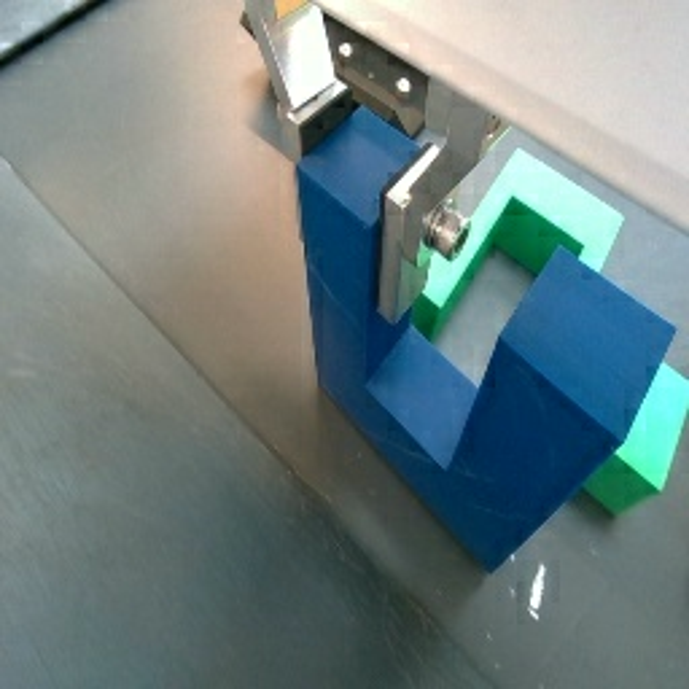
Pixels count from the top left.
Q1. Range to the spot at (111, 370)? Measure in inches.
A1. 6.7 inches.

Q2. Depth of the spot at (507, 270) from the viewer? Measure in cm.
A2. 23.9 centimeters.

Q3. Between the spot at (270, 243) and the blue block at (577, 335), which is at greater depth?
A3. The spot at (270, 243).

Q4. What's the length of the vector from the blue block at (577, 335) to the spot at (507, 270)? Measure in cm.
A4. 15.2 centimeters.

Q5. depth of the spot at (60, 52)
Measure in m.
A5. 0.317 meters.

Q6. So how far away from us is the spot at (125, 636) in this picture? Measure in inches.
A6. 4.1 inches.

